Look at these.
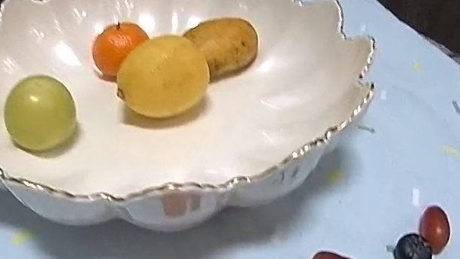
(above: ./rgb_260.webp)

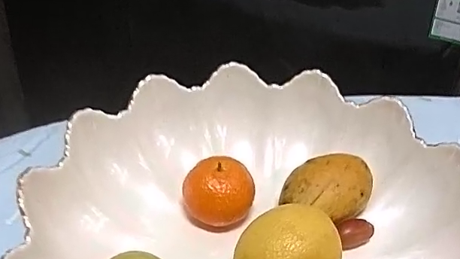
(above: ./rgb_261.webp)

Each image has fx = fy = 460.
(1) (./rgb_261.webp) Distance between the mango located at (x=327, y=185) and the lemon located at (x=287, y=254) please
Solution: My estimate is 76 millimetres.
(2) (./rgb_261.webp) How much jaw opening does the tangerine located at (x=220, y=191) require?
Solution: It measures about 47 millimetres.
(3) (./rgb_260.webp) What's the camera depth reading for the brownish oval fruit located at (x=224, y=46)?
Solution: About 336 millimetres.
